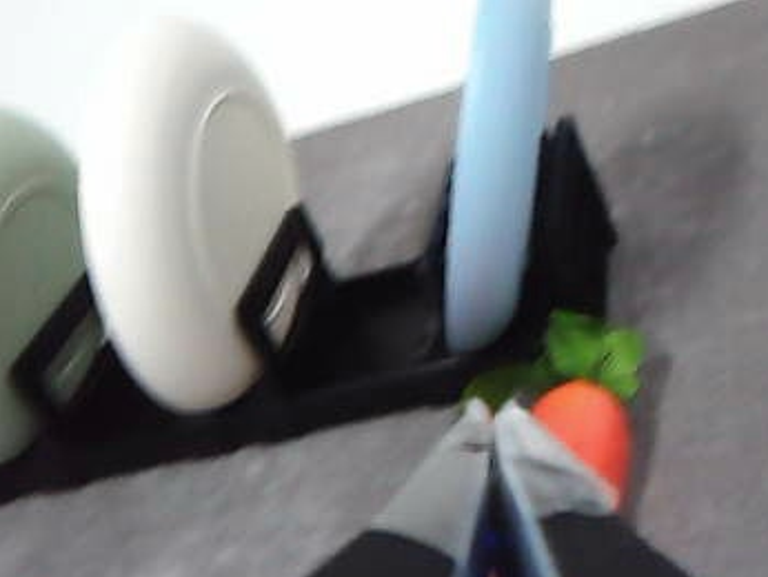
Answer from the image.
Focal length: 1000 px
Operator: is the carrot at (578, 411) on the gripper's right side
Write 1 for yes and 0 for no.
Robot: 1
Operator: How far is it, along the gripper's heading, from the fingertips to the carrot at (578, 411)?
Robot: Approximately 21.9 centimeters
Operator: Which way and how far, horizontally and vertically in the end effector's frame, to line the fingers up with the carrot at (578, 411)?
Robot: Right by 3.3 centimeters; down by 12.7 centimeters
